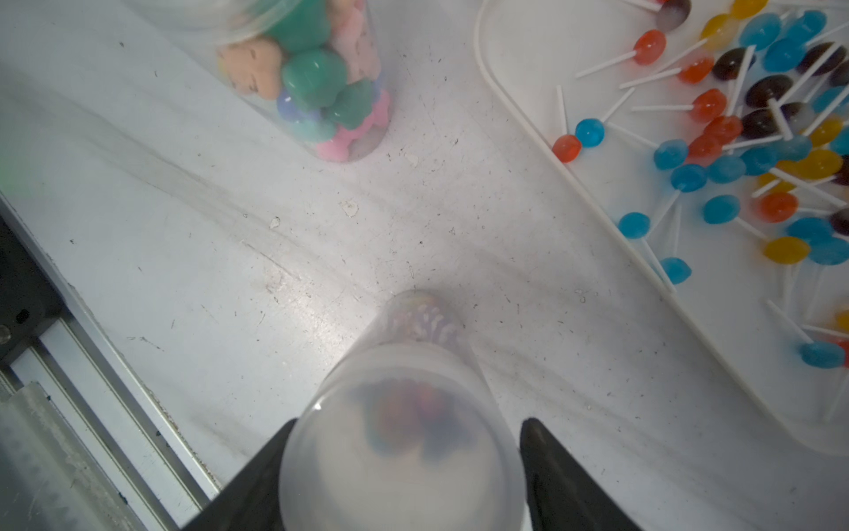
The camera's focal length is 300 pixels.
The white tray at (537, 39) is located 19.9 cm from the end effector's fingertips.
